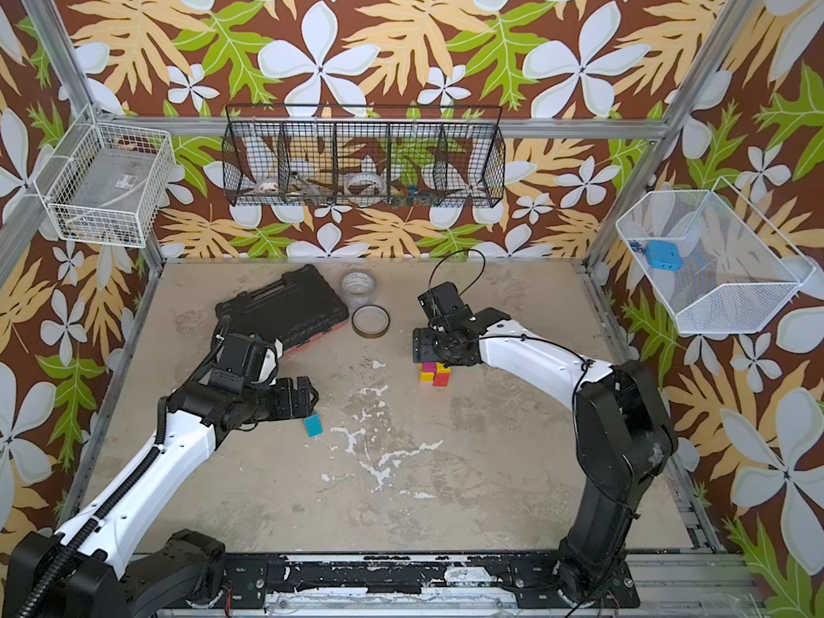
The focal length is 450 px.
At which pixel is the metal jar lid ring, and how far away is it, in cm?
(367, 317), 110.5 cm
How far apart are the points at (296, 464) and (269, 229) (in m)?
0.610
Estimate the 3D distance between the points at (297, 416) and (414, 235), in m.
0.639
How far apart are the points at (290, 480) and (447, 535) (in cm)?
30.3
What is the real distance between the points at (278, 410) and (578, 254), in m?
0.966
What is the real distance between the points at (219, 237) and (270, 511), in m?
0.702
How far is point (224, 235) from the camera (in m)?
1.203
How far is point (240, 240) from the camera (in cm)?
123.1
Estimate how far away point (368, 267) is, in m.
1.223
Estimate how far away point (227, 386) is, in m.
0.628
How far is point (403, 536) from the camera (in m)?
0.808
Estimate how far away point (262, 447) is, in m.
0.904
